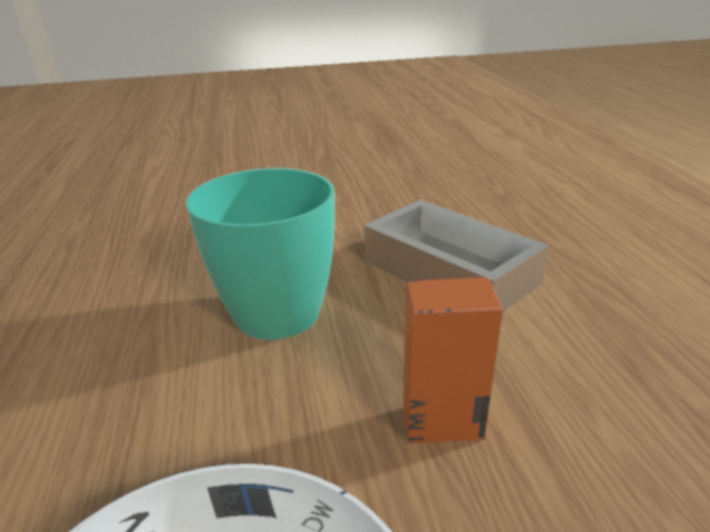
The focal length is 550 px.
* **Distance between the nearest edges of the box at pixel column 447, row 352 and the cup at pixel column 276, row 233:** 0.078 m
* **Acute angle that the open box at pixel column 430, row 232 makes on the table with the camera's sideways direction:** 47°
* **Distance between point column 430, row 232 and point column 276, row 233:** 0.184 m
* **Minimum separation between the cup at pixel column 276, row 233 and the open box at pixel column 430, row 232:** 0.054 m
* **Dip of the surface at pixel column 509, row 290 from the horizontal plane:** 90°
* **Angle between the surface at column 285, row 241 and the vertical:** 3°
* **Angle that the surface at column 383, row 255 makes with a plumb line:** 0°
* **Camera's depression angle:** 30°
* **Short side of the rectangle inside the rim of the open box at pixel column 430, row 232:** 0.049 m
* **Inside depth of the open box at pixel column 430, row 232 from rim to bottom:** 0.023 m
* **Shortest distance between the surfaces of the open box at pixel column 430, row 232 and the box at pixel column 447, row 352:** 0.079 m
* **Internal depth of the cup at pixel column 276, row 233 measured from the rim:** 0.083 m
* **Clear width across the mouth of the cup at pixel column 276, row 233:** 0.082 m
